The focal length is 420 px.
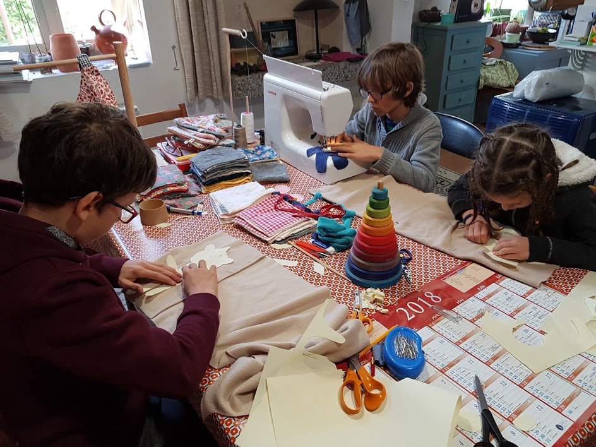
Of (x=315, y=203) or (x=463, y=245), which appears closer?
(x=463, y=245)

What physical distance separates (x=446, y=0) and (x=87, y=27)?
350 cm

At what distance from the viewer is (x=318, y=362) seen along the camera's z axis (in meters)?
0.89

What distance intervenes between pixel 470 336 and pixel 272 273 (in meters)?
0.53

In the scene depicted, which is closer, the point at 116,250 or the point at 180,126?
the point at 116,250

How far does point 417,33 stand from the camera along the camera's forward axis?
437 cm

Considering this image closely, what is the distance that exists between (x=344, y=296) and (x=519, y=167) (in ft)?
2.03

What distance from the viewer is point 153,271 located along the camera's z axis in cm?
116

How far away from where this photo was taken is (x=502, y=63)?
4695mm

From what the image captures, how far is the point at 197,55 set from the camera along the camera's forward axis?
333cm

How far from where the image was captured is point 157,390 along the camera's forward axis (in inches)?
32.1

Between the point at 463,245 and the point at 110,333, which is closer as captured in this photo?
the point at 110,333

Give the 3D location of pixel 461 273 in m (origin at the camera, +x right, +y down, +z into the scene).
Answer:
(0.48, 0.14, 1.22)

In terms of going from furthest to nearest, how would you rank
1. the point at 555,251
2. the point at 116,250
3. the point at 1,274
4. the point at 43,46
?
the point at 43,46 > the point at 116,250 > the point at 555,251 > the point at 1,274

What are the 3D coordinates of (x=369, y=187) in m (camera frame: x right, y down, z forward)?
(0.29, -0.15, 1.70)

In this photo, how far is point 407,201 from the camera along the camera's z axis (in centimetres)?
159

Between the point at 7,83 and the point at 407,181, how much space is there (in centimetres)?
267

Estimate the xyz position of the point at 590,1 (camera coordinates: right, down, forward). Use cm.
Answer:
(234, -177, 335)

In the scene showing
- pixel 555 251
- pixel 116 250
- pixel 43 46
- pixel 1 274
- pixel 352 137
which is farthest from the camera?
pixel 43 46

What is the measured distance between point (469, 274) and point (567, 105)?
2593 mm

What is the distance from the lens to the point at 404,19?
3861mm

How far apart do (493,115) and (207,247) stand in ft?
10.0

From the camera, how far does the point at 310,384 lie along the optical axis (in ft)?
2.83
